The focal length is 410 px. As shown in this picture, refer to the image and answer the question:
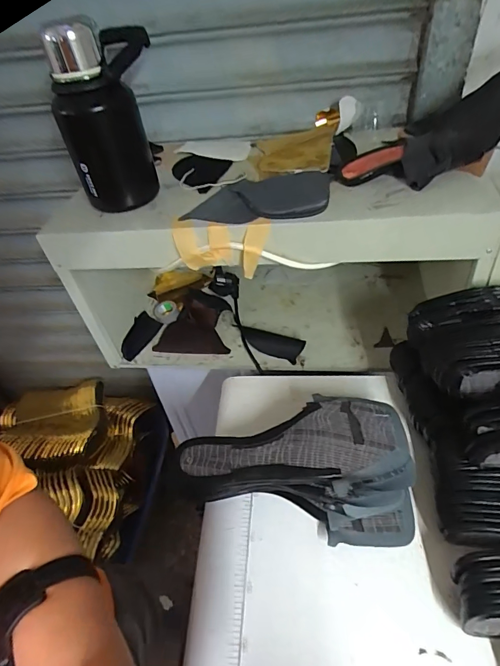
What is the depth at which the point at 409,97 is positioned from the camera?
663 mm

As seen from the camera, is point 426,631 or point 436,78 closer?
point 426,631

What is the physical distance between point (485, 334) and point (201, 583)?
40.3 centimetres

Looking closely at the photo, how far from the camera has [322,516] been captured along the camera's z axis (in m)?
0.455

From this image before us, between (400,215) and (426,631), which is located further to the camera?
(400,215)

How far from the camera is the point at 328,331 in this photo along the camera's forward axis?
0.715 m

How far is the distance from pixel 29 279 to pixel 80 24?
700 millimetres

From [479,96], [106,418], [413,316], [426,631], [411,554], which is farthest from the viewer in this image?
[106,418]

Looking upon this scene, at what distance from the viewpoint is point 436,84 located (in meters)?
0.642

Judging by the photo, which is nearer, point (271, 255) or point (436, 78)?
point (271, 255)

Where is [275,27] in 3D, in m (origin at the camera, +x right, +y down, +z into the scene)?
(0.037, -0.453, 0.605)

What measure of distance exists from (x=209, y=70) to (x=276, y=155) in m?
0.170

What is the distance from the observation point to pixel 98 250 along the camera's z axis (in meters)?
0.560

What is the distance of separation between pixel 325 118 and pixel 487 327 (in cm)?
44.5

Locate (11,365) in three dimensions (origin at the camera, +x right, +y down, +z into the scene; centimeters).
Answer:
(-71.2, 9.8, 122.1)

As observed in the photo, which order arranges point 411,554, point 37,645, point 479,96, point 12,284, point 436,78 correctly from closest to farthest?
point 37,645, point 411,554, point 479,96, point 436,78, point 12,284

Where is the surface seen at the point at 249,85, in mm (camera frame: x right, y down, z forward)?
(0, -397, 657)

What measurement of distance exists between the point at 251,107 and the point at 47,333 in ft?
2.751

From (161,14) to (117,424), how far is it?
96.3 centimetres

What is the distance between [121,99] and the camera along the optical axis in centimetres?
49.7

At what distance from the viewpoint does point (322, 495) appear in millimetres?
443

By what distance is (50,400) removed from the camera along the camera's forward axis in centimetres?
119.7

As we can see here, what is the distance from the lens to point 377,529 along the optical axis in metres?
0.448
